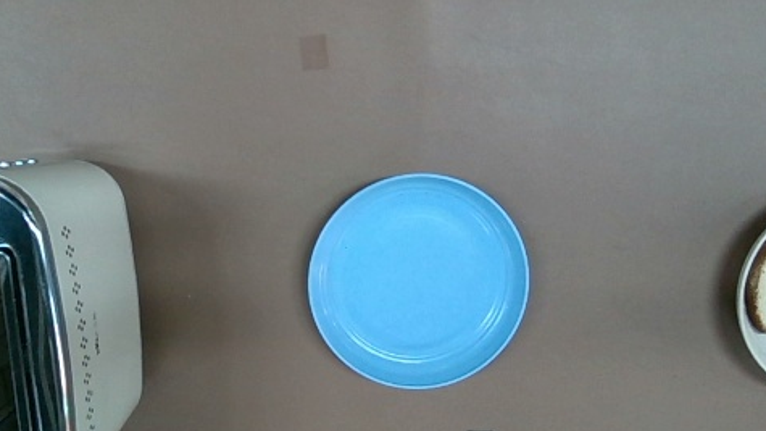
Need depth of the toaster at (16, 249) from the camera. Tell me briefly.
Depth: 39.2cm.
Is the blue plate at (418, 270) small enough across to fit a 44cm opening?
yes
